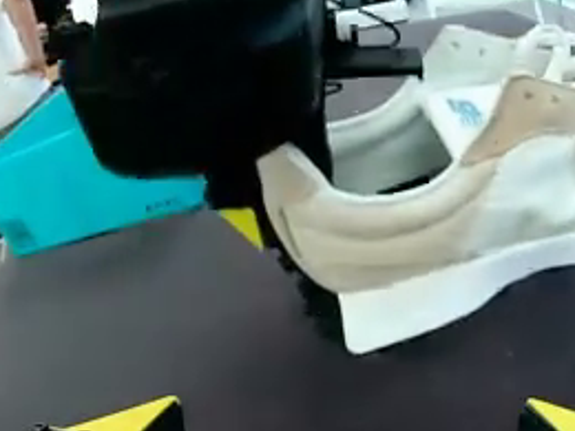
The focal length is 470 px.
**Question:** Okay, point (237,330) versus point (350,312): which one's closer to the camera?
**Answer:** point (350,312)

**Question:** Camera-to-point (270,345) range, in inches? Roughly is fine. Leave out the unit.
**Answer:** 13

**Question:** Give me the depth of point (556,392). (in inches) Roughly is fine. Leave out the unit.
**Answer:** 9

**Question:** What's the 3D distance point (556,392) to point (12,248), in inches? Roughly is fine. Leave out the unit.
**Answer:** 26

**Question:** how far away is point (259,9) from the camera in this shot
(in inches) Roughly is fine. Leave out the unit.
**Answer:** 4

